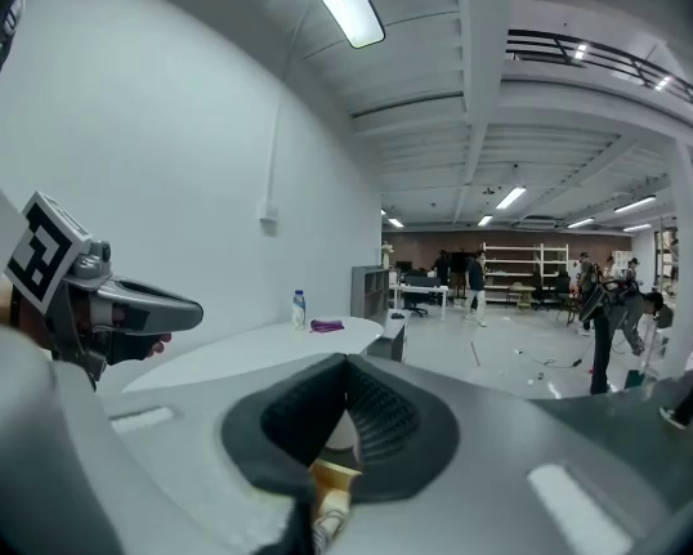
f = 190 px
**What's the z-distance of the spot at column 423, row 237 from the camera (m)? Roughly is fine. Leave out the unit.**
5.0

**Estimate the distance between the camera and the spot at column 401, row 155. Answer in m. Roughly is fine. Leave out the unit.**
2.4

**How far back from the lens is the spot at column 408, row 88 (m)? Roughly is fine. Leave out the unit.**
1.2

